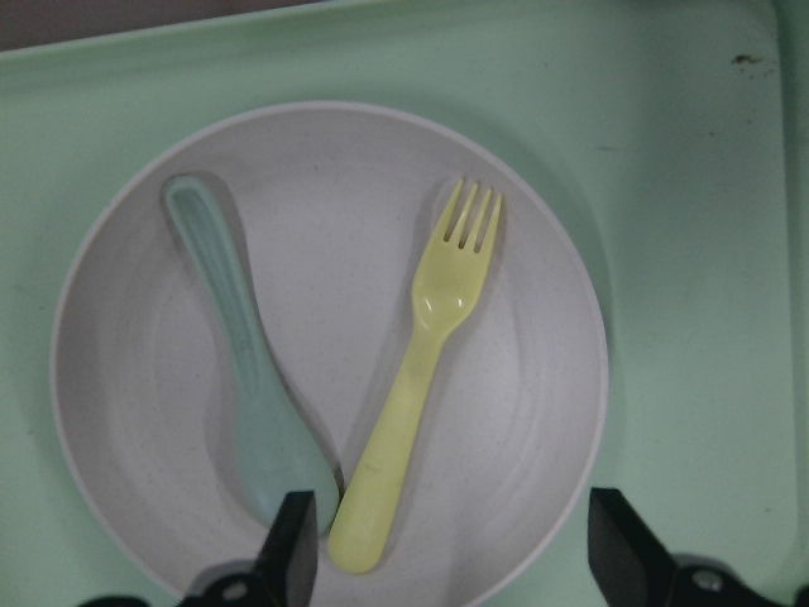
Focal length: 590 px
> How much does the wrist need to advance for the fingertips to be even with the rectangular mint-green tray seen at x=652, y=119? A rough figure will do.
3in
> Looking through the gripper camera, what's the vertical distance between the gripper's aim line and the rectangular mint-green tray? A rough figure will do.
5in up
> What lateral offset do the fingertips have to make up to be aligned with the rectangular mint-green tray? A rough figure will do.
3in right
